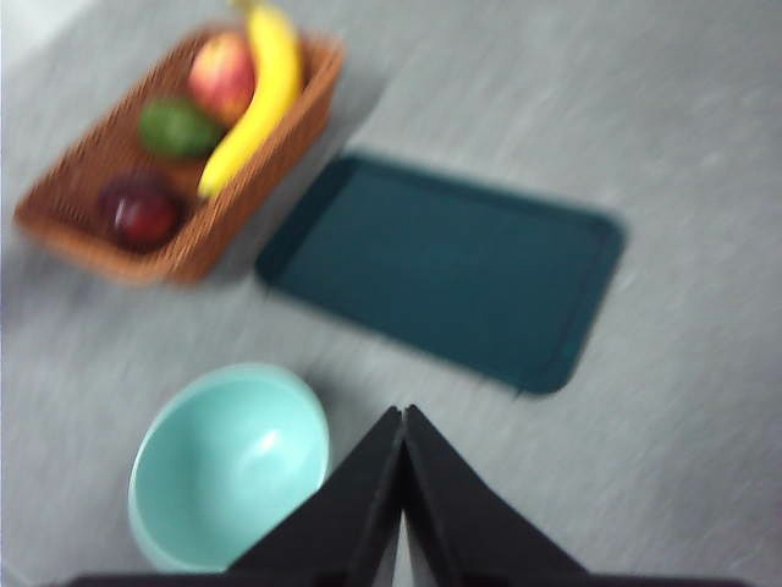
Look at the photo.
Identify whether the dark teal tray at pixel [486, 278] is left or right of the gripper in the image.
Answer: right
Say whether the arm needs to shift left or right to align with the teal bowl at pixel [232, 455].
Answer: left
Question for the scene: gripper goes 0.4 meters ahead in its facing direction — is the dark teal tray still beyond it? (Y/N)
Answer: N
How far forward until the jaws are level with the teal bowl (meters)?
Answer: 0.210 meters
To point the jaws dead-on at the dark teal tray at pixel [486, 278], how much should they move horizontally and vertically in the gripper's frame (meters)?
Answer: right: 0.065 meters, then down: 0.069 meters
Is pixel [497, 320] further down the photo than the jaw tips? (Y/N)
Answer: N
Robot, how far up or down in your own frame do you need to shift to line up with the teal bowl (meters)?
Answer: down: 0.171 meters
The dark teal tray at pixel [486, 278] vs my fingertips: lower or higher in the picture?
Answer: higher
